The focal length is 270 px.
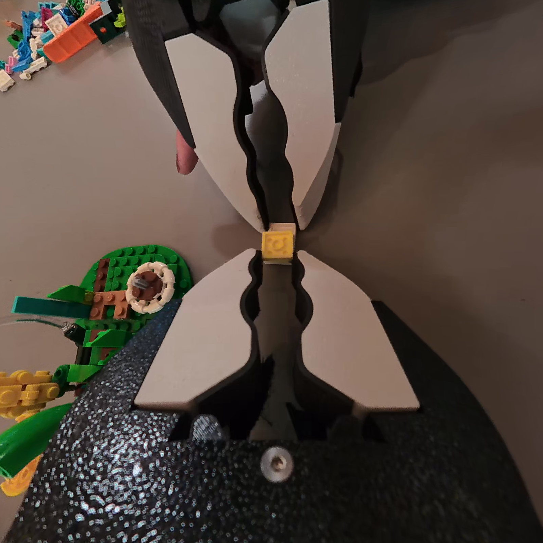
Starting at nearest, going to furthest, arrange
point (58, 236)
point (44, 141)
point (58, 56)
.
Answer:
1. point (58, 236)
2. point (44, 141)
3. point (58, 56)

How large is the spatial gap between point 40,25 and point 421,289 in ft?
1.38

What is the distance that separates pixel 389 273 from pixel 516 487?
0.329 ft

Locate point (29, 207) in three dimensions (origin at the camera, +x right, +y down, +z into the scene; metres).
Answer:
(-0.189, -0.050, 0.217)

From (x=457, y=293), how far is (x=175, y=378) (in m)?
0.13

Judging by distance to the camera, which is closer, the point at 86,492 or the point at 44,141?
the point at 86,492

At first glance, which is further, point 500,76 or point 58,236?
point 58,236

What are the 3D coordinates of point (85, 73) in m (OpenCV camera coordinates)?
(-0.170, -0.181, 0.256)

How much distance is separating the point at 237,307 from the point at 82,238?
0.535ft

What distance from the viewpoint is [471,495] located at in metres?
0.05

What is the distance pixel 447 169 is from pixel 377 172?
36mm

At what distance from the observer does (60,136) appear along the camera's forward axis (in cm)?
23.5

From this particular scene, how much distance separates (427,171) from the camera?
0.501 ft

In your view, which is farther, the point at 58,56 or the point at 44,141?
the point at 58,56

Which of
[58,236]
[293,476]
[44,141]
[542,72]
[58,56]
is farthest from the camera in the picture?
[58,56]

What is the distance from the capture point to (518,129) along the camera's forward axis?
0.15 metres

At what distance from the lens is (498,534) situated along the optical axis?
4.1 centimetres

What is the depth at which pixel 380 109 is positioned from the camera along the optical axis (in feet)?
0.56

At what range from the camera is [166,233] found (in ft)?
0.59

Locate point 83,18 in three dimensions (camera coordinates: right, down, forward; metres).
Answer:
(-0.171, -0.230, 0.254)

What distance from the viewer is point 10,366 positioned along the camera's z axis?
0.17m

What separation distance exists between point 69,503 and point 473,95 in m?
0.24

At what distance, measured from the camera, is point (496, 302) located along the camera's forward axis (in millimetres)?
125
